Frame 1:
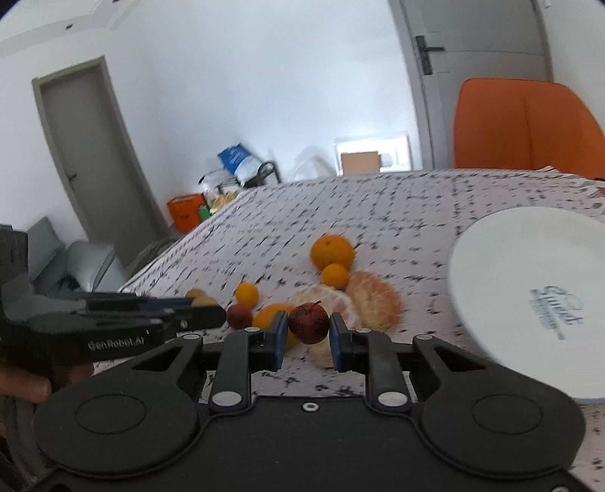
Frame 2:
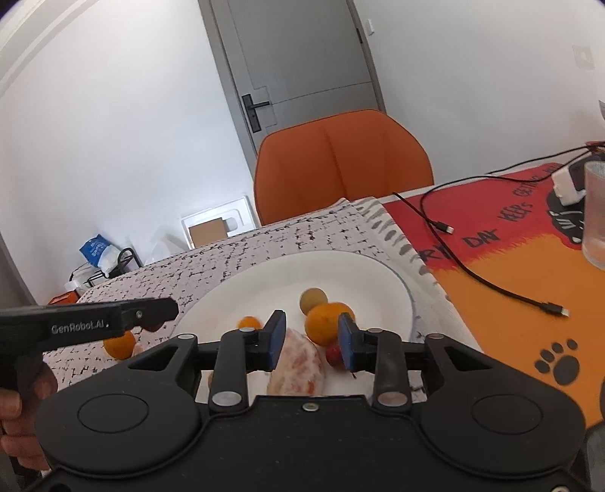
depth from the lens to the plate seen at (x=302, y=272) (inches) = 11.3
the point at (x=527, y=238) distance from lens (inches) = 10.6
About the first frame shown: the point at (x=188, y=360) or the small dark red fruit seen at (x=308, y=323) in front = point at (x=188, y=360)
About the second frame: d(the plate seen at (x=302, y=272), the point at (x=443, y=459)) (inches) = 10.0
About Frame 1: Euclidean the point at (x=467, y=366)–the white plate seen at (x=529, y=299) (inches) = 6.5
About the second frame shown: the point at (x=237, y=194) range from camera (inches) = 66.1
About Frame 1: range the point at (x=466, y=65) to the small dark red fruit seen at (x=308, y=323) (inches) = 64.6
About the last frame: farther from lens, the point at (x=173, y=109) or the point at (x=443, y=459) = point at (x=173, y=109)
